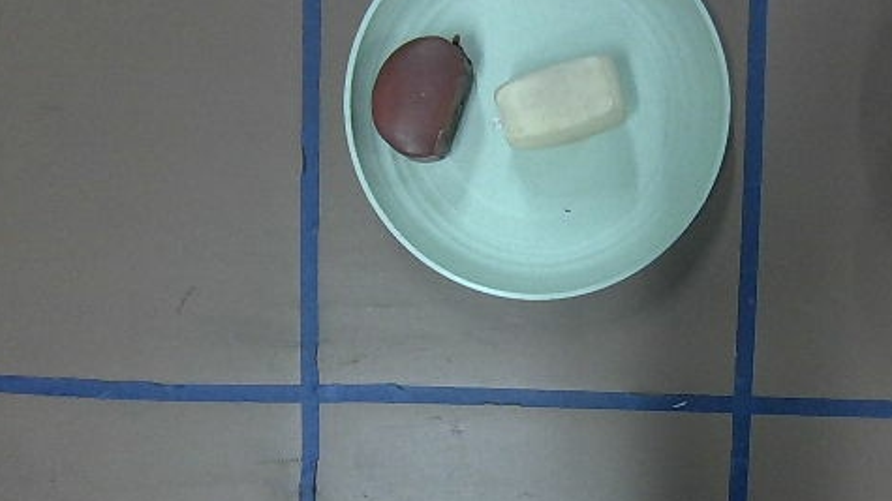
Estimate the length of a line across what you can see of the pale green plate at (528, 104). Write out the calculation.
Actual size ≈ 20.1 cm
Edges: (344, 104), (729, 104)
Size in pixels = 729 − 344 = 385 px
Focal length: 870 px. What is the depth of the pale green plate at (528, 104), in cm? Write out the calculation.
Distance from the camera = focal length × actual size ÷ size in pixels = 870 × 20.1 ÷ 385 = 45.4 cm
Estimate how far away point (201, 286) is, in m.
0.485
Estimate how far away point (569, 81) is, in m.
0.440
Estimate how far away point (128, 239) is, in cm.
48.4
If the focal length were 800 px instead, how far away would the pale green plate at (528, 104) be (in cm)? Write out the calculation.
Distance from the camera = focal length × actual size ÷ size in pixels = 800 × 20.1 ÷ 385 = 41.8 cm
